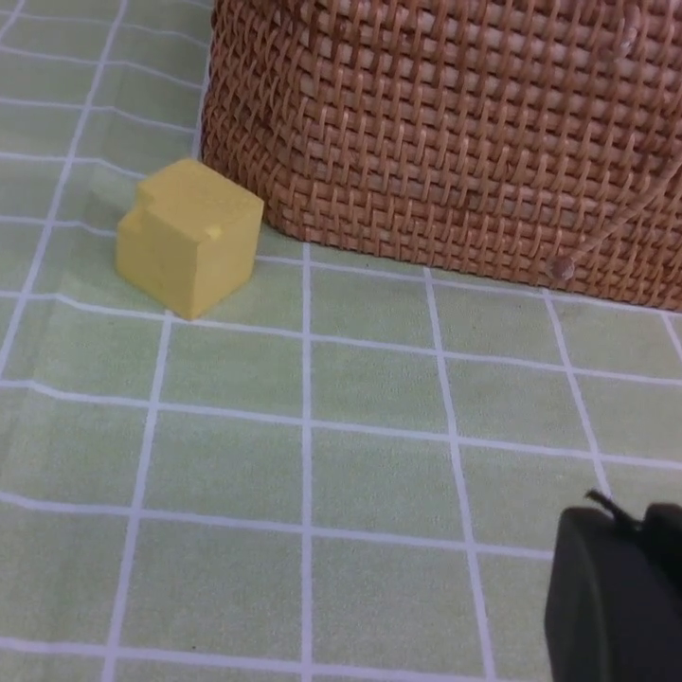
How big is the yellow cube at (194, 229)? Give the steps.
Physical size ≈ 5.0 cm
Opposite edges: (152, 299), (225, 178)
Size in the image = √((225 - 152)² + (299 - 178)²) = 141 px
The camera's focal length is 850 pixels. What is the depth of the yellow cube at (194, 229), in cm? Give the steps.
Distance = focal length × physical size / size in the image = 850 × 5.0 / 141 = 30.1 cm
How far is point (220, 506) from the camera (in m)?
0.25
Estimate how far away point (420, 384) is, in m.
0.30
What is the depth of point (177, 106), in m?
0.40
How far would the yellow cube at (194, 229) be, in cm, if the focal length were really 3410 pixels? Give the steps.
Distance = focal length × physical size / size in the image = 3410 × 5.0 / 141 = 120.9 cm
